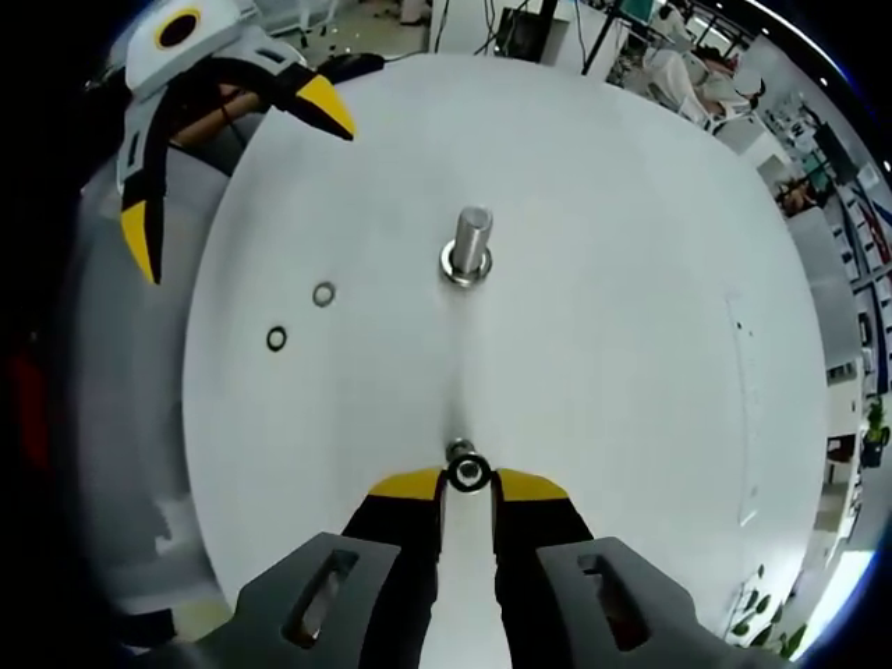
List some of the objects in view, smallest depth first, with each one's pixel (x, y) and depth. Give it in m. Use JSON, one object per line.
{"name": "metal bolt", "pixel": [456, 448], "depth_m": 0.178}
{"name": "silver metal washer", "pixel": [448, 269], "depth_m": 0.194}
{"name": "silver metal washer", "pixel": [324, 294], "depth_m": 0.197}

